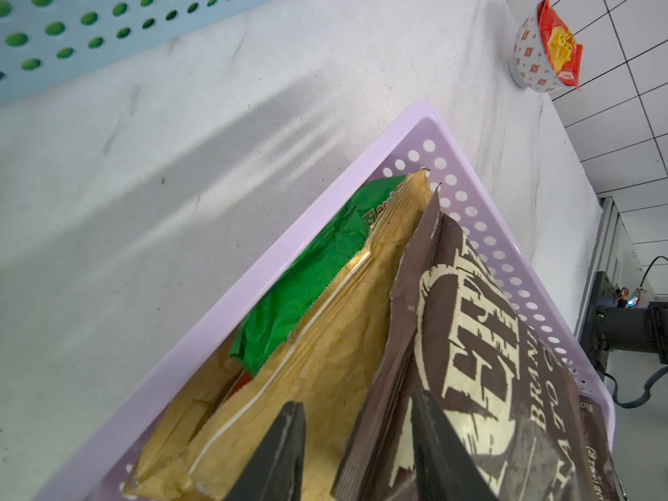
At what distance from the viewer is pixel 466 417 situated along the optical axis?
0.115 metres

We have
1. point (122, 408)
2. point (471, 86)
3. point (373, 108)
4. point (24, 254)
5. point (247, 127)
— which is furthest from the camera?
point (471, 86)

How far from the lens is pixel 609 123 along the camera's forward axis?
0.514 meters

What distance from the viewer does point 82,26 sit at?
0.440 ft

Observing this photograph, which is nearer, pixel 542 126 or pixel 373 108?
pixel 373 108

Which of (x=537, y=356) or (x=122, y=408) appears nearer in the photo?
(x=122, y=408)

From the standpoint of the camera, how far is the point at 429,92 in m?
0.317

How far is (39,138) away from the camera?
149 millimetres

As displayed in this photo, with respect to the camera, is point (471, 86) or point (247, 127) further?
point (471, 86)

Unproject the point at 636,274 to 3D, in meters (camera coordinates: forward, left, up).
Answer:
(0.598, -0.670, -0.050)

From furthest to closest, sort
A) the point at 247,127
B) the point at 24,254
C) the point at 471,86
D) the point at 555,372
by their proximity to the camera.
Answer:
the point at 471,86 → the point at 247,127 → the point at 555,372 → the point at 24,254

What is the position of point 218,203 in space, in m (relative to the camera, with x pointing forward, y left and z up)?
(0.188, 0.075, 0.029)

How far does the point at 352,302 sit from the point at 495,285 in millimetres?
95

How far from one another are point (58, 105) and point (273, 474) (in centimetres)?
19.9

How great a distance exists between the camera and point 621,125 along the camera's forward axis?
50.4cm

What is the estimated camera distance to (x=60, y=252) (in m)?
0.147

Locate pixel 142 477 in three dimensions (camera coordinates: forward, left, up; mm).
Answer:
(119, 79, -88)

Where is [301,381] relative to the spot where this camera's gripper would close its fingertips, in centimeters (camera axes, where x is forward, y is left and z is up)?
(2.3, 1.7, 0.0)

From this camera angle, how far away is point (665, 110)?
0.459 metres

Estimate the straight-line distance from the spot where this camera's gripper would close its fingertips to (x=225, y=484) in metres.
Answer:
0.046

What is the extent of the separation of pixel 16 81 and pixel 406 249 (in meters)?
0.203

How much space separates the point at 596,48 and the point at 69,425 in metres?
0.777

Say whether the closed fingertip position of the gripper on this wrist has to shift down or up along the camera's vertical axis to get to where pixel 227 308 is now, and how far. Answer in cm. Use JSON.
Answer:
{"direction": "up", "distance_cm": 3.0}

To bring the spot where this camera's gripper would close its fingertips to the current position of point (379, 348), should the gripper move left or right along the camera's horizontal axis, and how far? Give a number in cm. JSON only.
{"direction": "right", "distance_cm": 1.9}

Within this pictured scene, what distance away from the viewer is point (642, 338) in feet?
1.291

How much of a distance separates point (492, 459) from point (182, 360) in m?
0.126

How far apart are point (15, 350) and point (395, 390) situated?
0.174m
